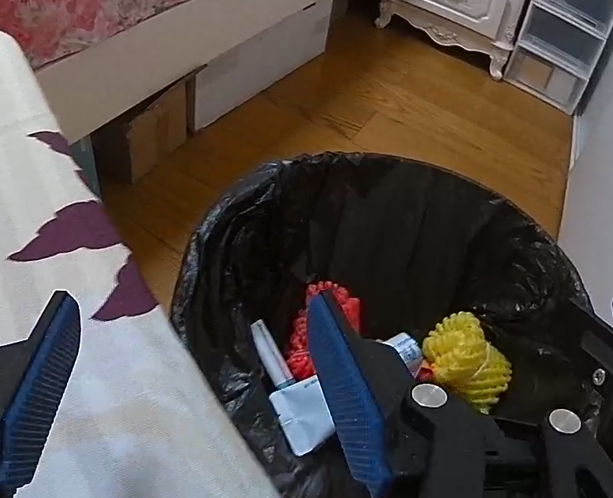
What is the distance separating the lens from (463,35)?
165.5 cm

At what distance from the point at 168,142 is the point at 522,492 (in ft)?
3.67

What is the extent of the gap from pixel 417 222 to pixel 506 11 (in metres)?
1.54

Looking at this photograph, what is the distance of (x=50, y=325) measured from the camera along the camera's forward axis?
96 millimetres

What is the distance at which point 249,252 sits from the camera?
308 mm

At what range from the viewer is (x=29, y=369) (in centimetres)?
8.1

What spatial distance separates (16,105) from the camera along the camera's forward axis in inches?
8.92

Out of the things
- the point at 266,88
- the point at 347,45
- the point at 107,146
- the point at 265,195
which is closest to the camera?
the point at 265,195

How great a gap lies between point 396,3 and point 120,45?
1316 millimetres

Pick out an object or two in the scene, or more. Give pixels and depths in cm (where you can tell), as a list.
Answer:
- yellow net [462,358]
- black-lined trash bin [391,193]: 36.3 cm

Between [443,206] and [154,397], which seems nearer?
[154,397]

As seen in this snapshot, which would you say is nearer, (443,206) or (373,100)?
(443,206)

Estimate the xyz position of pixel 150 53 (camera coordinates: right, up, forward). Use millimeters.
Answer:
(-277, 358, 806)

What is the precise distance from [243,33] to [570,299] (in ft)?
3.18

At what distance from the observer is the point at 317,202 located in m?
0.36

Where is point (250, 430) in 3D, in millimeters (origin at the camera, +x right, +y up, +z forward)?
(-28, -105, 267)

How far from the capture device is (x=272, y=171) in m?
0.31

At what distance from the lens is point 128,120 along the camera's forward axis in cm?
90.1
